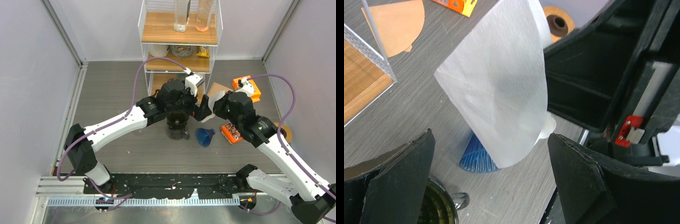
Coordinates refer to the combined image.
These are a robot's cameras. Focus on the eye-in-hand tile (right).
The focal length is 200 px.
The brown paper filter located at <399, 23> is located 0.37 m from the end effector's fingertips.
